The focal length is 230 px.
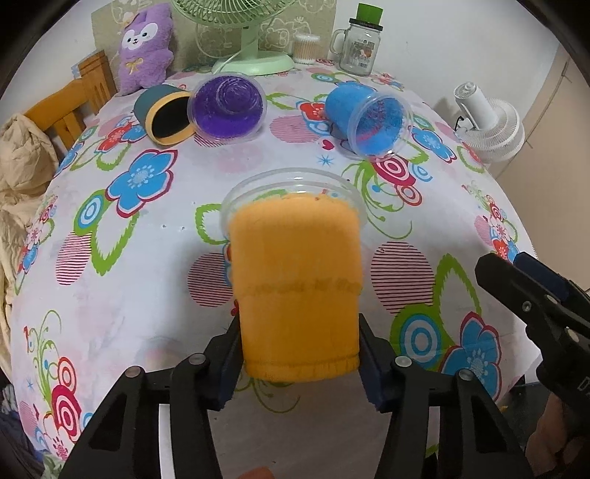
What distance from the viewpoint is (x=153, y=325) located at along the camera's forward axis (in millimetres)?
121

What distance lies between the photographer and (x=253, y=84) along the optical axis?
6.20 inches

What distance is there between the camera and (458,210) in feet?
0.642

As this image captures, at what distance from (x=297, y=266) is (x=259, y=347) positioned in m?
0.035

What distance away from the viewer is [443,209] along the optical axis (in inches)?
7.54

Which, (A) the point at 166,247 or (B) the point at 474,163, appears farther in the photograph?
(B) the point at 474,163

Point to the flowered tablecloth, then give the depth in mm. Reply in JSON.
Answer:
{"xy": [129, 295], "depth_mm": 128}

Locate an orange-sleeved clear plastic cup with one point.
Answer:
(295, 280)

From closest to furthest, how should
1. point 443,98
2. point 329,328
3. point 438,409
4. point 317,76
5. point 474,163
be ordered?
1. point 329,328
2. point 438,409
3. point 474,163
4. point 317,76
5. point 443,98

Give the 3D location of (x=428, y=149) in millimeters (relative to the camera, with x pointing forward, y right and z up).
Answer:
(244, 178, 147)

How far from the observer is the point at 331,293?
0.085 metres

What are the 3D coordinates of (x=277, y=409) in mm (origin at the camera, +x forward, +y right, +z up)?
(108, -11, -87)

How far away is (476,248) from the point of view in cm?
17.6

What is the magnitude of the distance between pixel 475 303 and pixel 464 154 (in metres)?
0.259

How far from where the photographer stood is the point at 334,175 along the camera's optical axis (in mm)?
193

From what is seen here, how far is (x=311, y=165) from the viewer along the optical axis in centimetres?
19.6

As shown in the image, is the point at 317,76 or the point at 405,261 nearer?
the point at 405,261

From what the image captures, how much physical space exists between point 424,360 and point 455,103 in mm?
941

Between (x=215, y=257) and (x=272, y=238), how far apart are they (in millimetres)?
78
